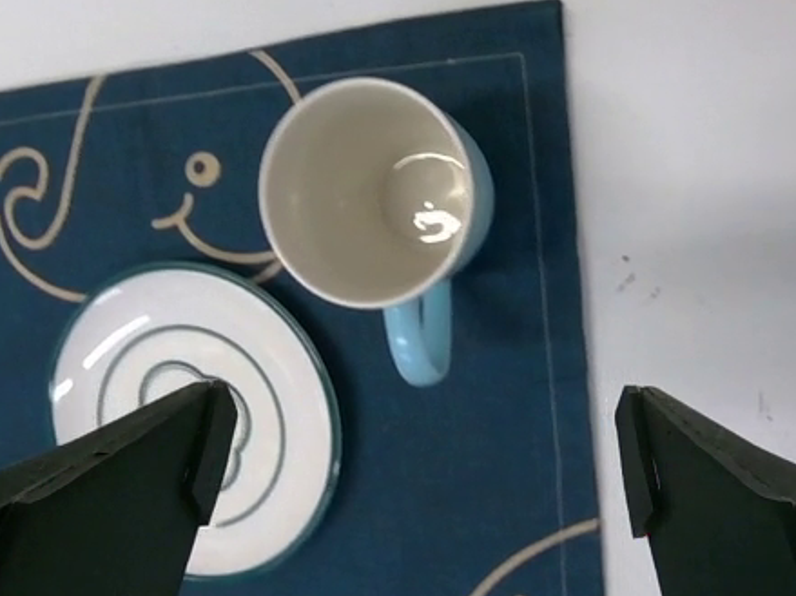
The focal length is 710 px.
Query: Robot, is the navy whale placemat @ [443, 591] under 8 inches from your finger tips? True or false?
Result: false
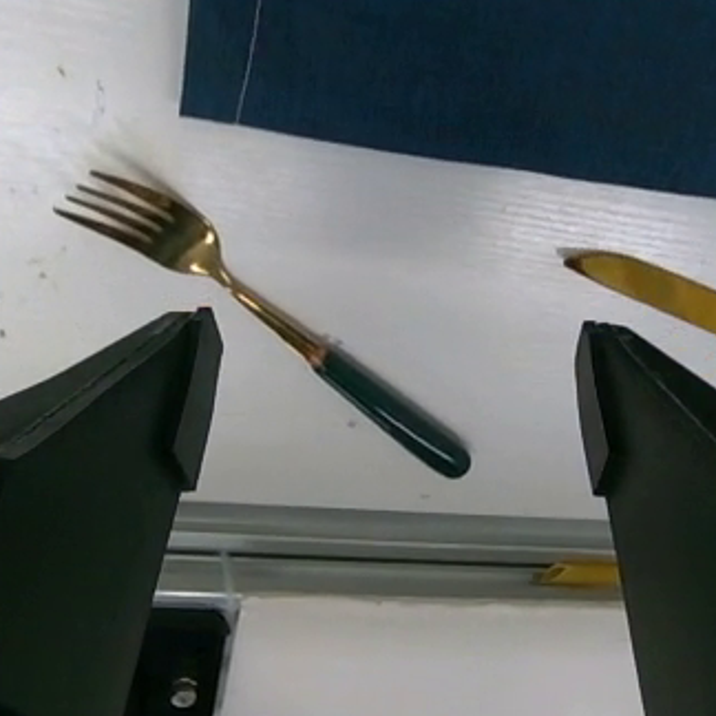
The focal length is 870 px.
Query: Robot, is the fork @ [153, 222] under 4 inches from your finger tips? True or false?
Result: false
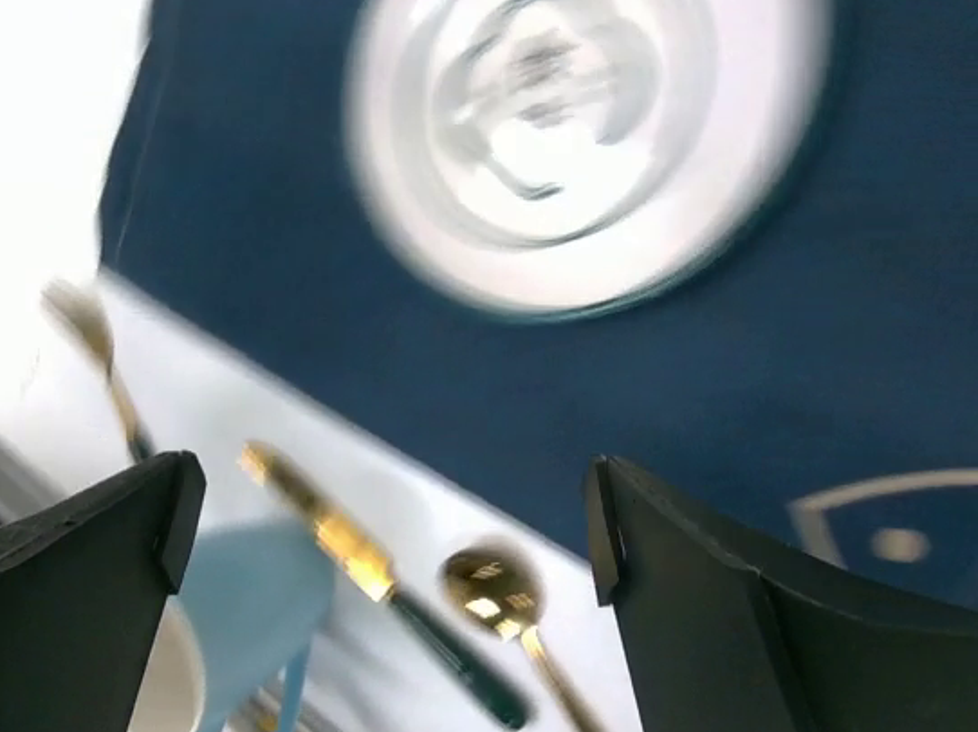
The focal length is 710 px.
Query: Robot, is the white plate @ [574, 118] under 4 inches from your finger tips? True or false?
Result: false
